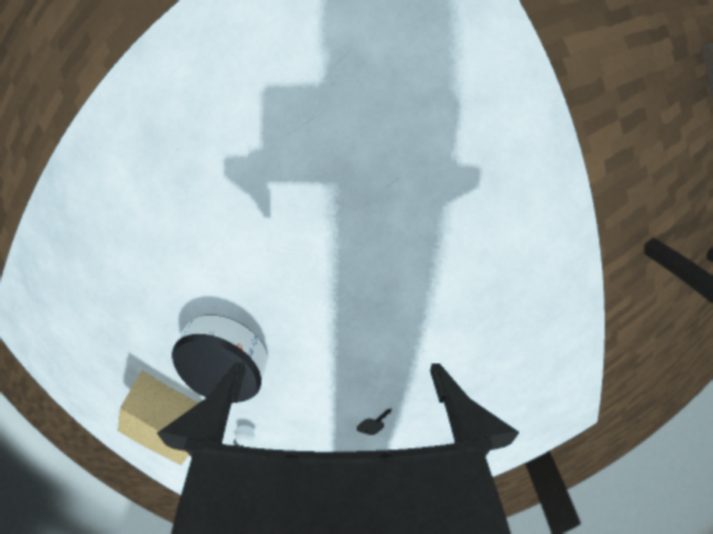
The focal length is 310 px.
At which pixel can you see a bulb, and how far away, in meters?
[244,435], 0.301 meters

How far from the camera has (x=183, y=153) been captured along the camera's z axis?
0.608ft

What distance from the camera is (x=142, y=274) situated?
0.745 ft

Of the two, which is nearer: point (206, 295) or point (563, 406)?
point (206, 295)

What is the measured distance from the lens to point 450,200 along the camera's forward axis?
209 millimetres

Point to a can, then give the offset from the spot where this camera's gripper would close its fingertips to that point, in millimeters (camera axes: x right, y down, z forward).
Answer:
[217, 353], offset (-100, 16, 68)

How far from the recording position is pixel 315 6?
0.146 meters

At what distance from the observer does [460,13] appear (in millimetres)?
148

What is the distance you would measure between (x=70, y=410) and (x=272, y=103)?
61.5cm

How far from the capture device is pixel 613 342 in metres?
1.306

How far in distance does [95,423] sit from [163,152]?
1.652 ft

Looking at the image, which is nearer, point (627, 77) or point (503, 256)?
point (503, 256)

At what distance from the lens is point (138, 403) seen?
248 mm

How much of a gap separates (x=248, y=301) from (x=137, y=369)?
19.2cm

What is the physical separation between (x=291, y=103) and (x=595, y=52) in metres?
1.224

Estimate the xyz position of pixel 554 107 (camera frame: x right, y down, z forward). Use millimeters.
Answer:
(147, -118, 175)

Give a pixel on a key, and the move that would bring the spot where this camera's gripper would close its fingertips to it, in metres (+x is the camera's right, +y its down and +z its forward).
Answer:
(372, 424), offset (0.028, 0.124, 0.162)

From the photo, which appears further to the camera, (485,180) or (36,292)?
(36,292)

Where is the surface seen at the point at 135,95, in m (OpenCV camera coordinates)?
(-0.162, -0.126, 0.161)

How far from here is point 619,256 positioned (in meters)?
1.053

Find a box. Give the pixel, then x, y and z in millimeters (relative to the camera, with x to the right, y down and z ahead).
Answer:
[152, 415], at (-215, 156, 251)
